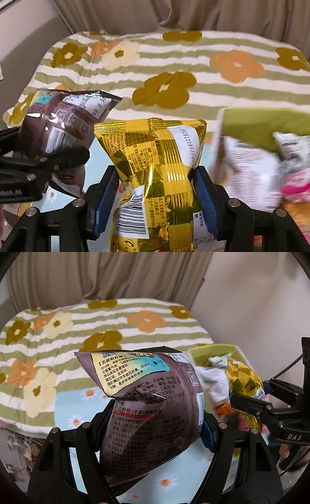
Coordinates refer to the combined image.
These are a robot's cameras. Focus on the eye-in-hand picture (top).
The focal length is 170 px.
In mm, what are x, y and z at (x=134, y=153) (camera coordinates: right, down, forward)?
(-13, 17, 104)

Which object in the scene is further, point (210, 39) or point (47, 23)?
point (47, 23)

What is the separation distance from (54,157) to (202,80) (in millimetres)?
741

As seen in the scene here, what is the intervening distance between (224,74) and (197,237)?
0.794 m

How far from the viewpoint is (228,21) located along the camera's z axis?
99.2 cm

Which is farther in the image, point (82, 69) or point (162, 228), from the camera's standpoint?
point (82, 69)

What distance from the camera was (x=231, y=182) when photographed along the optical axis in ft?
0.636

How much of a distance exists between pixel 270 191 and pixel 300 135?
0.554 feet

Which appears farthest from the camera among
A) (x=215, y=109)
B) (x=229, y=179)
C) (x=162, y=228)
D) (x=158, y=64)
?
(x=158, y=64)

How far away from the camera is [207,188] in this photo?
8.7 cm

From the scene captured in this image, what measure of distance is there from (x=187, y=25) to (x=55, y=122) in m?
1.282

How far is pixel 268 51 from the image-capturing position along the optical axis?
76.8cm

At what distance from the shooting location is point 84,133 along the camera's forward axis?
0.139 m

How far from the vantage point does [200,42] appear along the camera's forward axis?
932mm

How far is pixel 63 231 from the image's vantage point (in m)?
0.053

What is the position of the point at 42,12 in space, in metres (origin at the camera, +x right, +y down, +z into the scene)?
(-1.044, -1.055, 1.030)

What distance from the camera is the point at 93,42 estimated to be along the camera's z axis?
3.957ft
